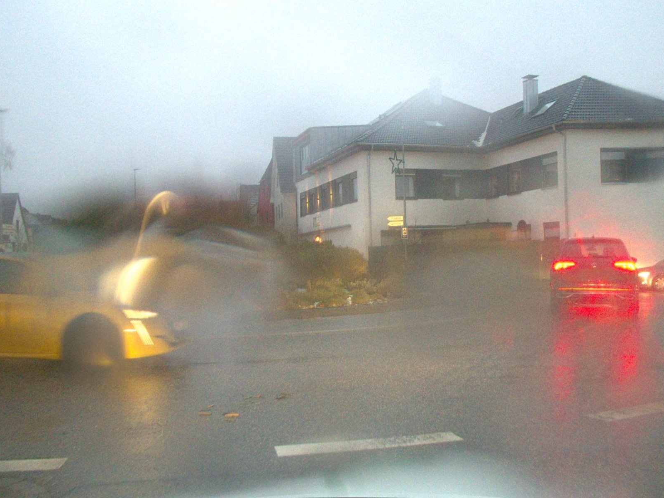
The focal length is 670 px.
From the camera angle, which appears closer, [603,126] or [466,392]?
[466,392]

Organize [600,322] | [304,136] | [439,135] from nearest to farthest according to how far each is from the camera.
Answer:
[600,322] < [439,135] < [304,136]

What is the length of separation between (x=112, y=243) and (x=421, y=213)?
2575 centimetres

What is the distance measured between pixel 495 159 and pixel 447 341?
30655 millimetres

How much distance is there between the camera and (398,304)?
603 inches

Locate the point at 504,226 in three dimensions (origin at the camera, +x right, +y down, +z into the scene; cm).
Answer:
(1002, -124, 3866)

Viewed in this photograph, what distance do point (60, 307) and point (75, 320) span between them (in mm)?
252

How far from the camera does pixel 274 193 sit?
64559mm

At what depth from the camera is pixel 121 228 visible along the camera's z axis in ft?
53.1

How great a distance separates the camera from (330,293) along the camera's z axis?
15287mm

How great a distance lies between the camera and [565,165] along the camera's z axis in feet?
109

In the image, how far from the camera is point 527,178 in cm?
3629

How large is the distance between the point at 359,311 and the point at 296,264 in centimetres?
213

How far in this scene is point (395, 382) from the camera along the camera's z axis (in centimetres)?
746

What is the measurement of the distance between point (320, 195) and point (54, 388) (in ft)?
129

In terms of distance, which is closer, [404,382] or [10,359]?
[404,382]

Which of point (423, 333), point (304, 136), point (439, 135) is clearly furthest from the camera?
point (304, 136)

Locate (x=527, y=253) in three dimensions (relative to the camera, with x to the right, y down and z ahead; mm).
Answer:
(9762, 216, 33166)

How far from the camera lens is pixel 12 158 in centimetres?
3200

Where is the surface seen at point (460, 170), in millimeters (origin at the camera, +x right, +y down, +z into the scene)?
(7798, -4496, 40298)

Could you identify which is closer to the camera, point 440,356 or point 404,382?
point 404,382

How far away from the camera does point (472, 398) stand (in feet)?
22.0

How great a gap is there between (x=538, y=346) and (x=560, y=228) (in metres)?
25.7
